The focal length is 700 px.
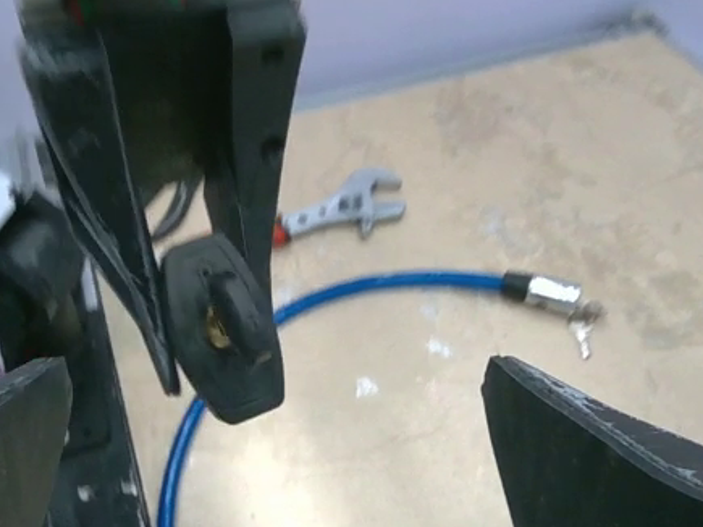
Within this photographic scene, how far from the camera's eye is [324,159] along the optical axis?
717 mm

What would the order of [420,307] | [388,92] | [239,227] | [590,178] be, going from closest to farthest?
[239,227], [420,307], [590,178], [388,92]

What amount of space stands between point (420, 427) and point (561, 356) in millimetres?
132

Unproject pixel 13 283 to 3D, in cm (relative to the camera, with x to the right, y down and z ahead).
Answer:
(-21.7, 1.3, 43.1)

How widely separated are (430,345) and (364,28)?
0.41m

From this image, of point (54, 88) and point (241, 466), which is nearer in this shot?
point (54, 88)

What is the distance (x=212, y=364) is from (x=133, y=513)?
31.9cm

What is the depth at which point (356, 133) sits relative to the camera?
74.4 cm

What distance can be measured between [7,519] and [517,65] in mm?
813

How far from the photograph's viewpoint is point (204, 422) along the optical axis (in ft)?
1.70

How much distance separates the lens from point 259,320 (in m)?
0.21

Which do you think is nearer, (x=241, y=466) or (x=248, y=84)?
(x=248, y=84)

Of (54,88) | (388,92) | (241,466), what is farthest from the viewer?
(388,92)

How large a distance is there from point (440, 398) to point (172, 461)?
0.671ft

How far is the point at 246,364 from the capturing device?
205mm

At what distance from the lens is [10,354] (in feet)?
1.60

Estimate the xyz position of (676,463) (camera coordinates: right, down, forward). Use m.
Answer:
(0.040, 0.025, 0.091)

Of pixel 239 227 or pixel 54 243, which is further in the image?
pixel 54 243

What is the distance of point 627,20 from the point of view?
944 millimetres

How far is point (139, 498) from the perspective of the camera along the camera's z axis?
0.48m

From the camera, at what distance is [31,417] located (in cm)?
11.6

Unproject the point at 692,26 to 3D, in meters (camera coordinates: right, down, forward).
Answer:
(0.405, -0.284, 0.873)

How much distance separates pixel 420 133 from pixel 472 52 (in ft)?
0.67
